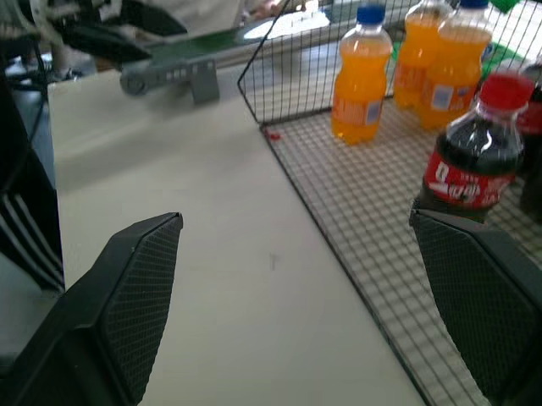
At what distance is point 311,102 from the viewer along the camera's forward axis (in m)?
0.516

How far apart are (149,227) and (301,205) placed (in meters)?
0.284

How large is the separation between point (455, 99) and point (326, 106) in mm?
175

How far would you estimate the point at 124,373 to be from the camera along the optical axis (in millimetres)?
61

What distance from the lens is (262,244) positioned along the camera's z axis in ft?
1.057

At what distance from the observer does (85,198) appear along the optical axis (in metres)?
0.384

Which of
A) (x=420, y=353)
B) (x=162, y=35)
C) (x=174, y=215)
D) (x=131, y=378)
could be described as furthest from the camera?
(x=162, y=35)

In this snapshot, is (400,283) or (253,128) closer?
(400,283)

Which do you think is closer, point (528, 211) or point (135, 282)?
point (135, 282)

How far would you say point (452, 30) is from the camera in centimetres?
37.1

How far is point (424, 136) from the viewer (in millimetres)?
431

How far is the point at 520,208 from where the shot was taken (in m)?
0.330

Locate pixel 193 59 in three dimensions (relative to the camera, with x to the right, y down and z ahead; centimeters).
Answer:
(-10.9, -20.9, 48.3)

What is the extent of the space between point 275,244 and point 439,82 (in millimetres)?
283

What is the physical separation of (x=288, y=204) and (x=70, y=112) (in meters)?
0.409

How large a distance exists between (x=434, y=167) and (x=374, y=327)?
139 mm

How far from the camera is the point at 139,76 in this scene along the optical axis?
45.3 centimetres

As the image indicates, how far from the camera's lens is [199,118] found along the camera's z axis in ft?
1.620

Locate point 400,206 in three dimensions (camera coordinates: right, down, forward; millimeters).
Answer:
(138, 5, 348)

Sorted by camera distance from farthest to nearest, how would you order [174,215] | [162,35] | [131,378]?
[162,35] → [174,215] → [131,378]

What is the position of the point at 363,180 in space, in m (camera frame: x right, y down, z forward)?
(0.109, -0.025, 0.381)

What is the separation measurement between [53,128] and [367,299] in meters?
0.502

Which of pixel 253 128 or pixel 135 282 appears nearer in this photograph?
pixel 135 282
